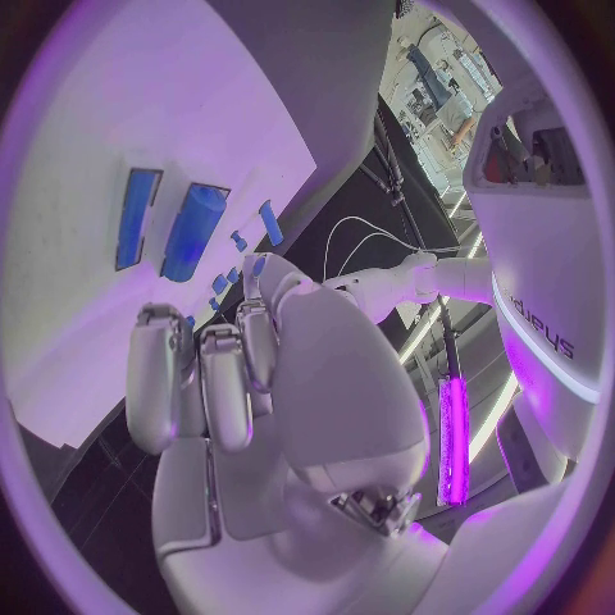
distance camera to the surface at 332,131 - 19.0 centimetres
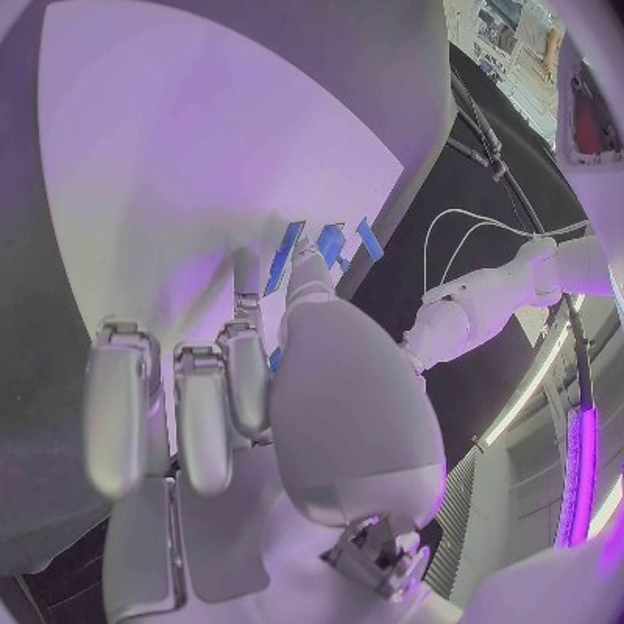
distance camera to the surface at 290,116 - 8.4 centimetres
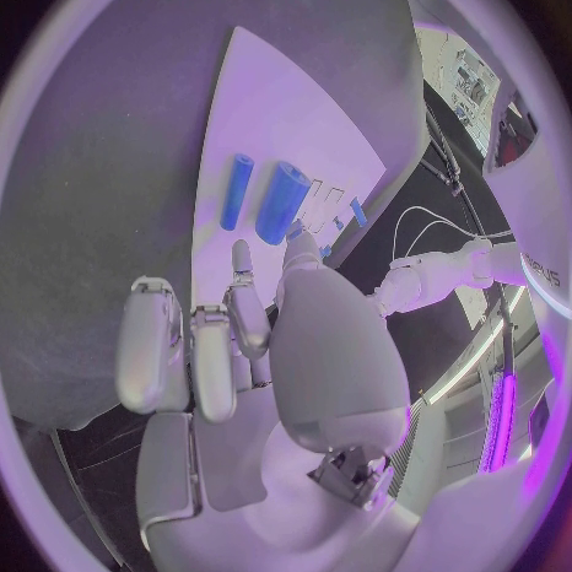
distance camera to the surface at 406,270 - 34.0 centimetres
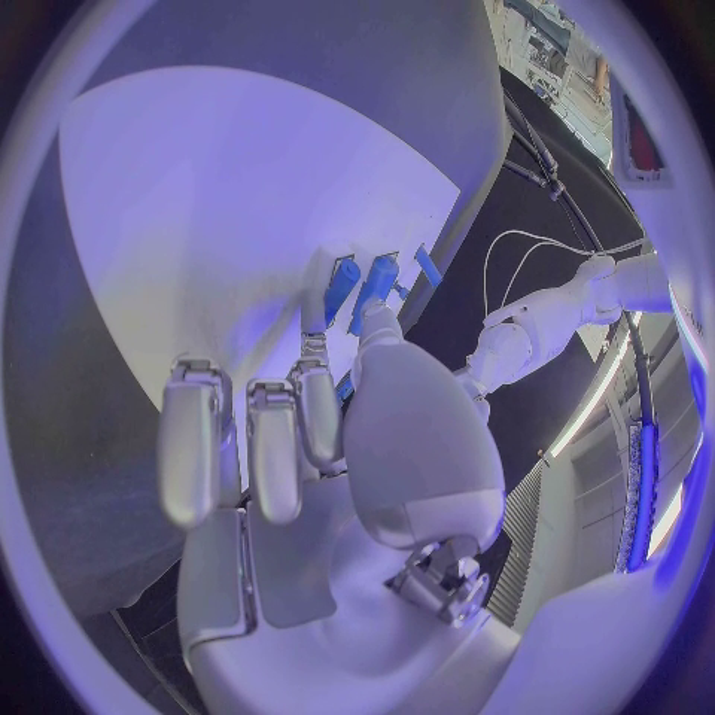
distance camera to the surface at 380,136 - 8.6 centimetres
